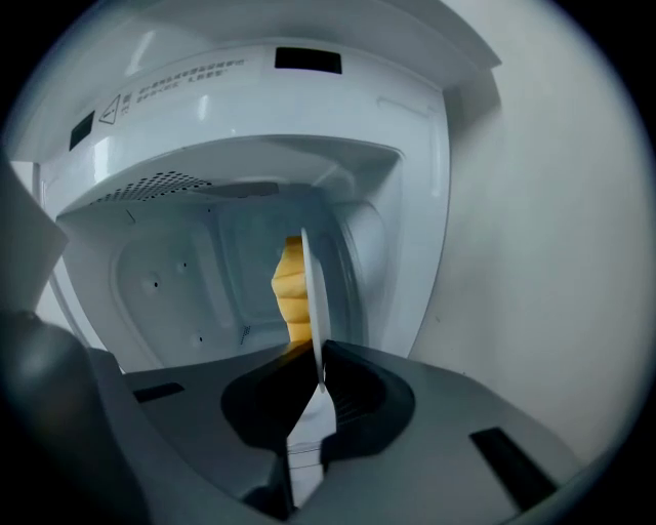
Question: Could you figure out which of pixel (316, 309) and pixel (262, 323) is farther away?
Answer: pixel (262, 323)

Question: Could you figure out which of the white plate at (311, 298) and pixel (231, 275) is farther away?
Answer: pixel (231, 275)

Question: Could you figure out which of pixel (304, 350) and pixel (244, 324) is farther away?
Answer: pixel (244, 324)

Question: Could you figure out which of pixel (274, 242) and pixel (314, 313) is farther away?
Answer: pixel (274, 242)

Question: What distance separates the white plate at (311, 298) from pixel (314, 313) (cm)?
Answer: 1.0

